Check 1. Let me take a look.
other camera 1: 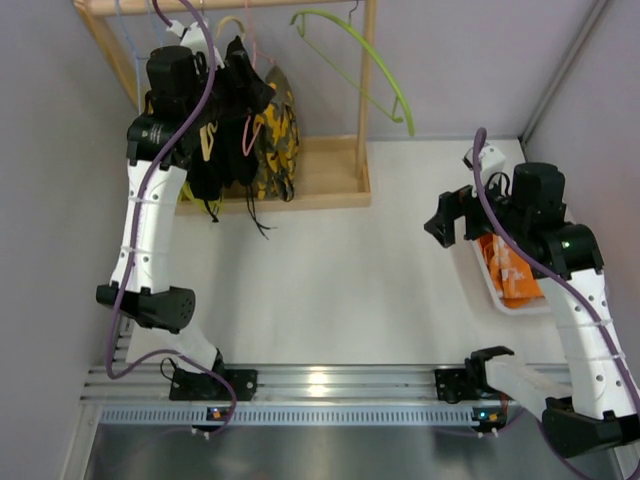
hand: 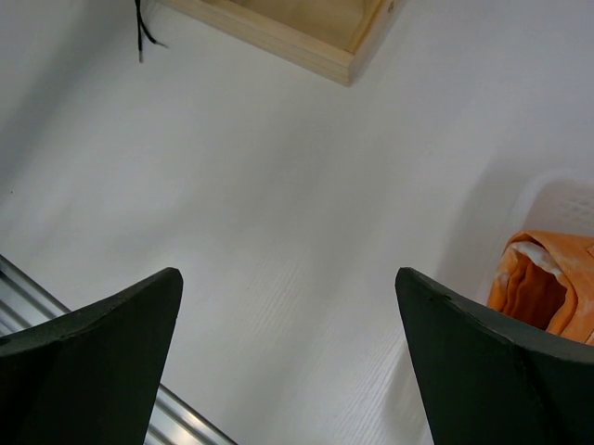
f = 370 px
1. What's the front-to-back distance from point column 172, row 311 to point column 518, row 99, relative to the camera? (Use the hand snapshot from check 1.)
approx. 30.7cm
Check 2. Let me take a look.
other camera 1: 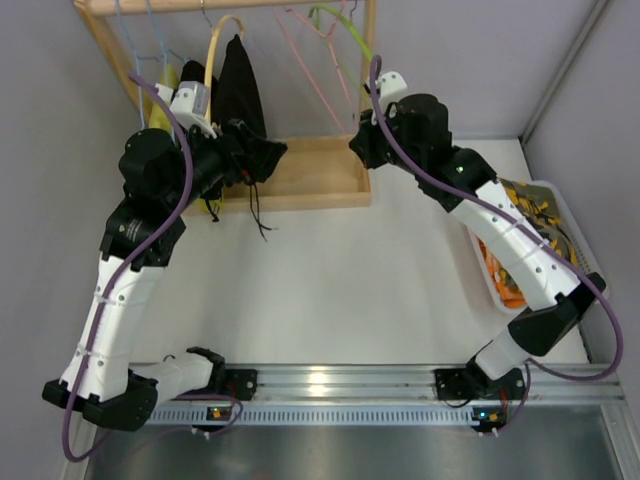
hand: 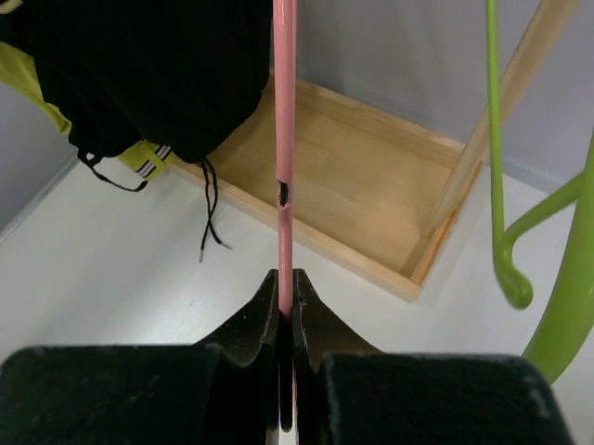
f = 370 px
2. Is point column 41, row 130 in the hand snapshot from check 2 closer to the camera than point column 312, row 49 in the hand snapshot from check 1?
no
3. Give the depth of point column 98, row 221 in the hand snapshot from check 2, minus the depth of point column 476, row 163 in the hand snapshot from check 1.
16.9cm
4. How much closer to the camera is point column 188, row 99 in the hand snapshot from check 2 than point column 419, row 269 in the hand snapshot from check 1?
6.3cm
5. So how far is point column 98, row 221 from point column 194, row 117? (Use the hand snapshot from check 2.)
approx. 33.3cm
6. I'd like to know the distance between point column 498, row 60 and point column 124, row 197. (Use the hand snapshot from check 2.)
approx. 59.5cm
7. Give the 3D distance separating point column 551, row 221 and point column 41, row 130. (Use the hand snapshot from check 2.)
approx. 85.0cm
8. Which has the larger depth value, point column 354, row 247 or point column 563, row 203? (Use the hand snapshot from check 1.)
point column 354, row 247
